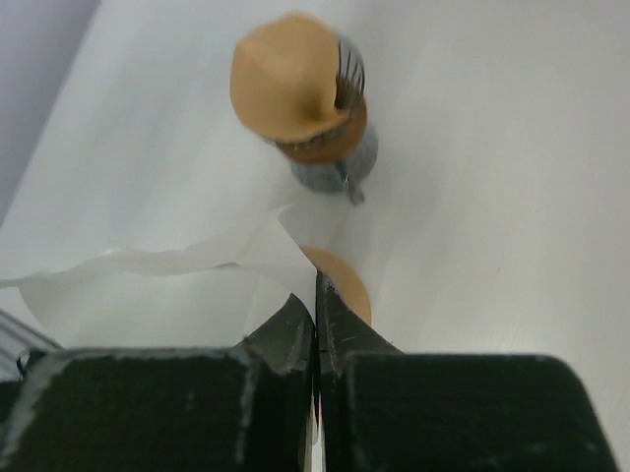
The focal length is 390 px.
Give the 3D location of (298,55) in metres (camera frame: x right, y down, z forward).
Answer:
(-0.018, -0.161, 0.337)

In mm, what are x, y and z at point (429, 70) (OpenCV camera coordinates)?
(135, -206, 468)

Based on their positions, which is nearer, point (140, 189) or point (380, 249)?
point (380, 249)

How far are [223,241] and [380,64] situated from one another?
30.0 centimetres

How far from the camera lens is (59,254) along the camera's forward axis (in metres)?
0.557

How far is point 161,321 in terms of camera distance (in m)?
0.485

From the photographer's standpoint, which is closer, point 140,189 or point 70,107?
point 140,189

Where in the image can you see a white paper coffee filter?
(157, 285)

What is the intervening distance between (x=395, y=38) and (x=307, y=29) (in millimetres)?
219

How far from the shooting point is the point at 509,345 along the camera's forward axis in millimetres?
407

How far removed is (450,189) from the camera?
443 millimetres

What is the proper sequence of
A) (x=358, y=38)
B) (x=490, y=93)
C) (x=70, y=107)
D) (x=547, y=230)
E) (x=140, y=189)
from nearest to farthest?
(x=547, y=230)
(x=490, y=93)
(x=358, y=38)
(x=140, y=189)
(x=70, y=107)

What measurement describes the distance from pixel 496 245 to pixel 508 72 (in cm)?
20.5

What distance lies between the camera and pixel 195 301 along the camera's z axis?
1.603 ft

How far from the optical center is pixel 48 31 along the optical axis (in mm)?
588

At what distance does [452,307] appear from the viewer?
0.425 m

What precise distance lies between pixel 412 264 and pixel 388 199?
0.082 m

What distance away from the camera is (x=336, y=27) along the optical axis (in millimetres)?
504
